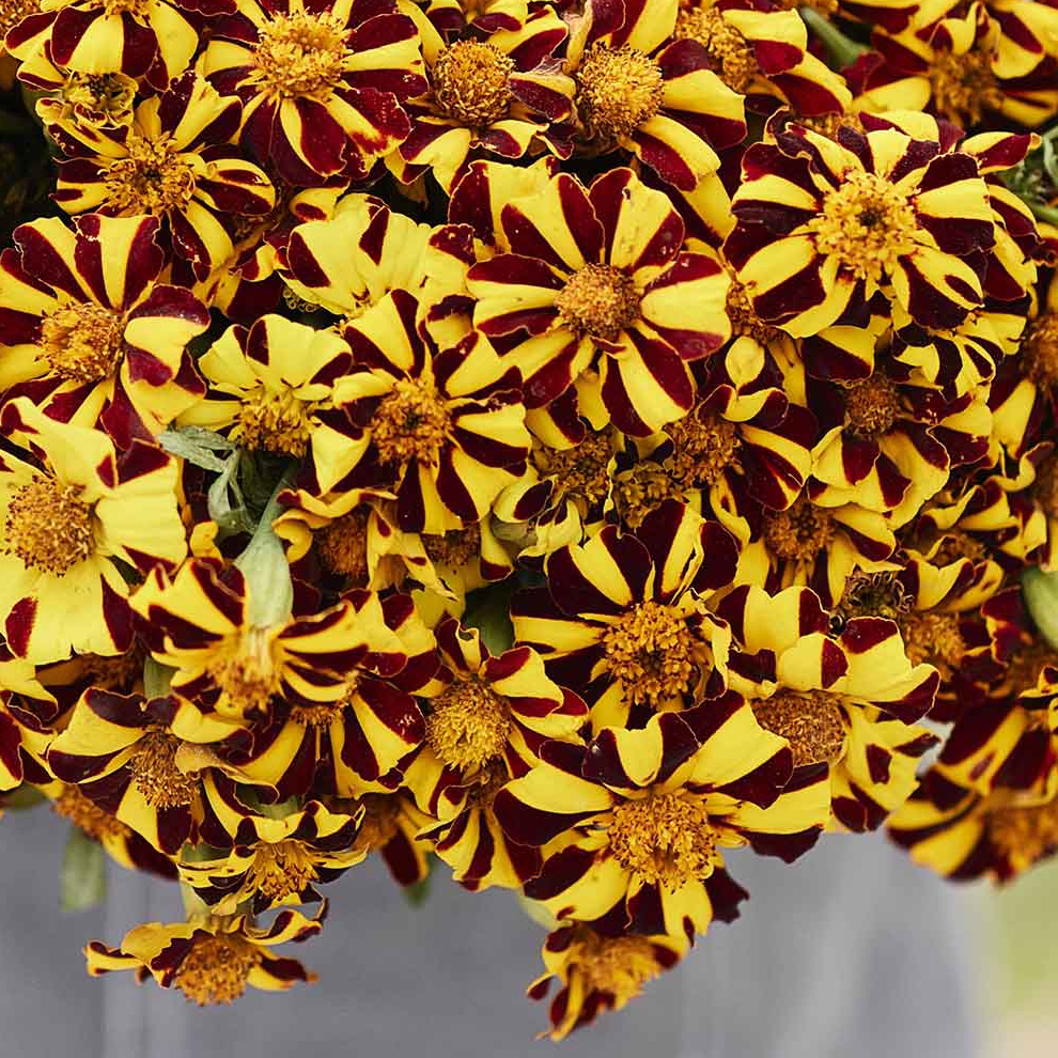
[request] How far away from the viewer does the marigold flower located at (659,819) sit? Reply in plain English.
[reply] Roughly 50.3 centimeters.
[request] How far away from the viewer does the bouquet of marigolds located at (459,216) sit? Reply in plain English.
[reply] Roughly 49.6 centimeters.
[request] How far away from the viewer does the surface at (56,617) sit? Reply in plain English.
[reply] Roughly 48.6 centimeters.
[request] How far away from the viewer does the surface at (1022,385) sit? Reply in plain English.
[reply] Roughly 52.9 centimeters.
